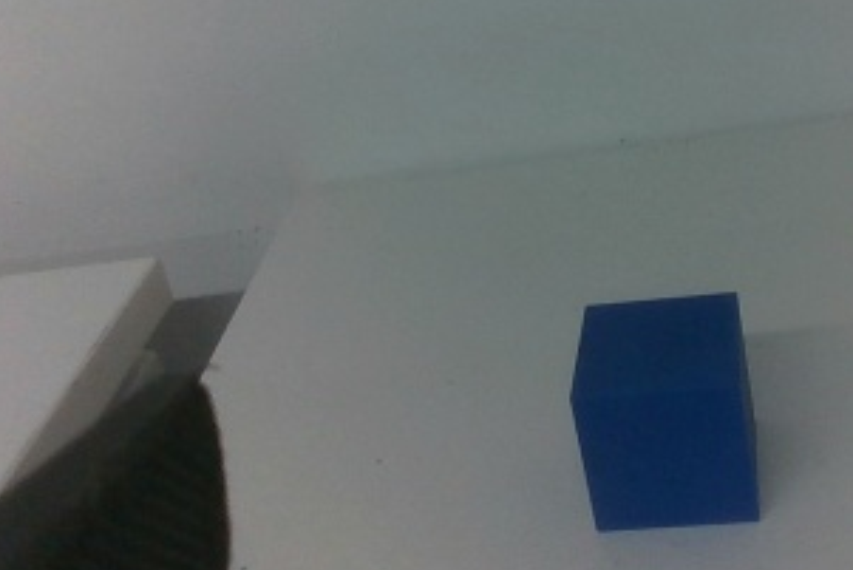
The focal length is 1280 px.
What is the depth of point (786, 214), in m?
0.558
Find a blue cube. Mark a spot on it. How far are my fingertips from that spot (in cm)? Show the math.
Where the fingertips would meet: at (614, 462), depth ≈ 11.9 cm
Blue cube: at (664, 406), depth ≈ 37.1 cm
Forward = object depth − fingertip depth = 37.1 − 11.9 = 25.2 cm
Right of the fingertips ≈ 2.3 cm
Down from the fingertips ≈ 5.0 cm
Straight-line distance = √(forward² + right² + down²) = √(25.2² + 2.3² + 5.0²) = 25.8 cm
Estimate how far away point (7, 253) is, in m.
0.695
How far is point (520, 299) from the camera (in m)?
0.531
